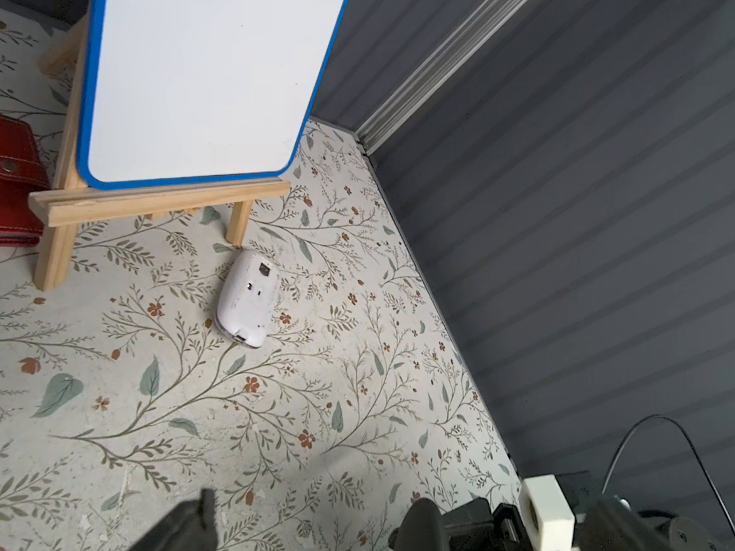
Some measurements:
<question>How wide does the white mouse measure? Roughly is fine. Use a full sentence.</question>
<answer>The physical width of the white mouse comes out to 5 centimeters.</answer>
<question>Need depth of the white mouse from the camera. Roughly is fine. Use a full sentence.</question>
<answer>Seen from the camera, the white mouse lies at a depth of 43 centimeters.</answer>
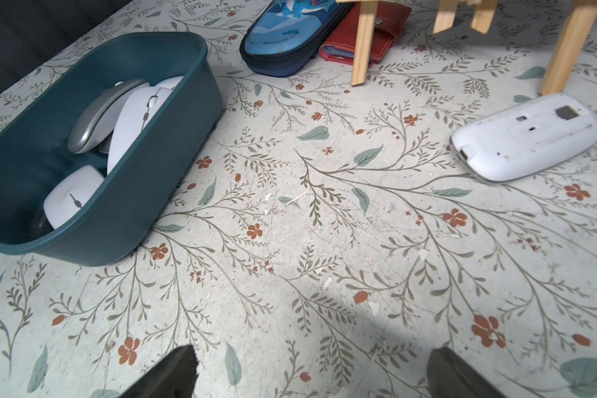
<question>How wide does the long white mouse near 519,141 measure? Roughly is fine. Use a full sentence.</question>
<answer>The physical width of the long white mouse near 519,141 comes out to 5 centimeters.</answer>
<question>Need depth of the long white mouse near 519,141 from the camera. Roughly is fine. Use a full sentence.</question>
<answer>Seen from the camera, the long white mouse near 519,141 lies at a depth of 19 centimeters.</answer>
